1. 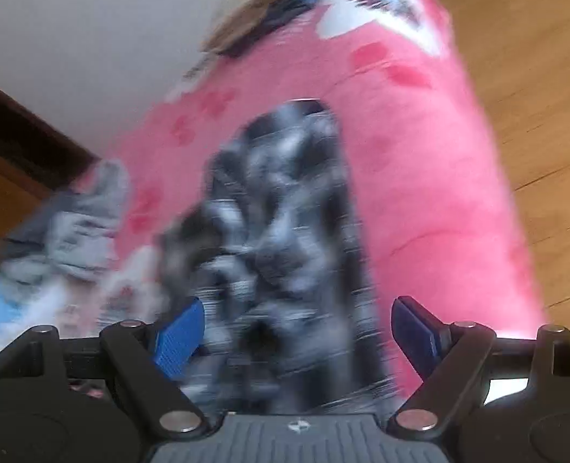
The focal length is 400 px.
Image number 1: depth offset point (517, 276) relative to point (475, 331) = 6in.
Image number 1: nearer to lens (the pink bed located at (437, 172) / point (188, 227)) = The pink bed located at (437, 172).
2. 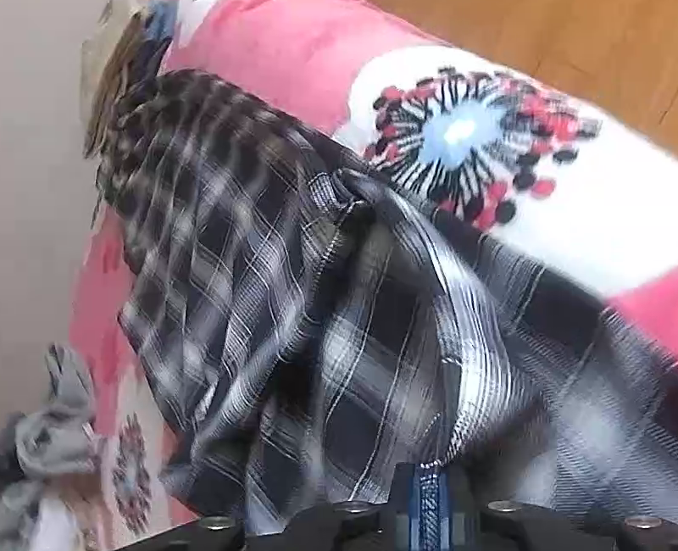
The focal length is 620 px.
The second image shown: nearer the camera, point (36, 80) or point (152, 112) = Point (152, 112).
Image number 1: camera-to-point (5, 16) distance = 53in.
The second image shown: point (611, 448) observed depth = 7in.
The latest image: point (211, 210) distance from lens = 19in.
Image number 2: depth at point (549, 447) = 8in.
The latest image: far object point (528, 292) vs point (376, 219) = Point (376, 219).
